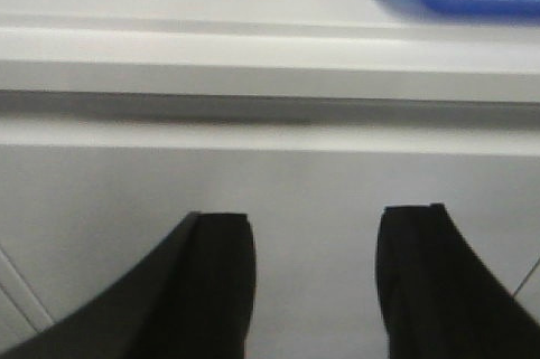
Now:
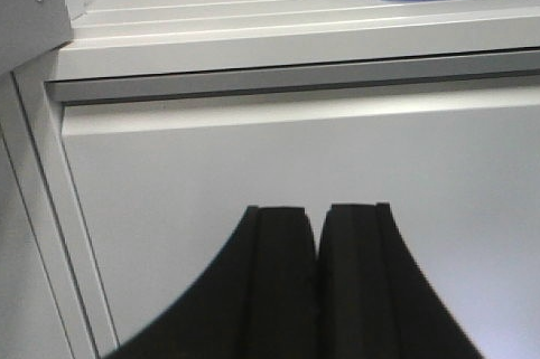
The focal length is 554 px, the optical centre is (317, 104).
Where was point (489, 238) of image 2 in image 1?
hidden
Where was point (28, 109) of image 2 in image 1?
out of view
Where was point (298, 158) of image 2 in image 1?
[244, 186]
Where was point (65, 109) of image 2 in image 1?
out of view
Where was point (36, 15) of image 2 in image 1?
out of view
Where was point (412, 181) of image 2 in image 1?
[379, 210]
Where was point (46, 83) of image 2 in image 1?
out of view
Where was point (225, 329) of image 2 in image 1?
on the gripper
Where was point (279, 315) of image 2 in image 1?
on the gripper
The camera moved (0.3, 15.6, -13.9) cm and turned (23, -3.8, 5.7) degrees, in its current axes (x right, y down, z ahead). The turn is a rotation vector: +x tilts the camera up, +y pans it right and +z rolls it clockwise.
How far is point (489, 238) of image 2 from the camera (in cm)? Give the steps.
Same point in image 1: hidden, so can't triangulate
Estimated depth: about 51.0 cm
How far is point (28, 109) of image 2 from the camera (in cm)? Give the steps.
Same point in image 1: out of view, so can't triangulate
Estimated depth: about 43.3 cm
